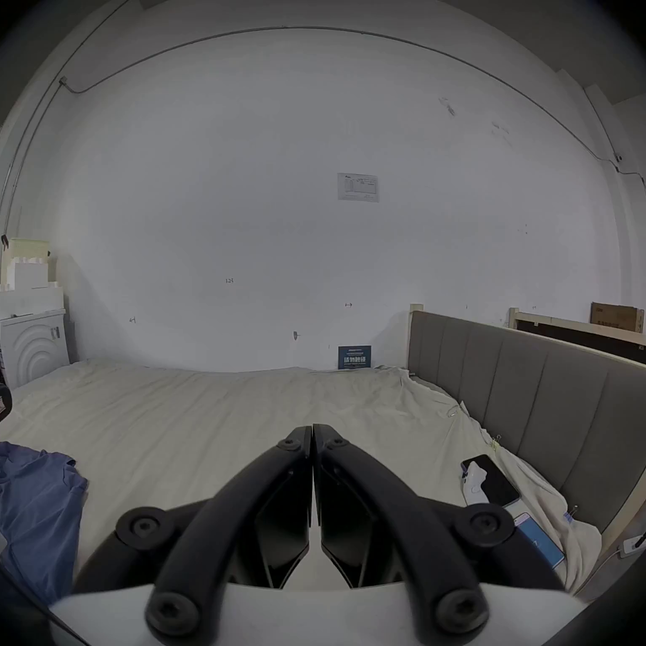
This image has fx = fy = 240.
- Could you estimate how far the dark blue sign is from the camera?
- ~48.7 in
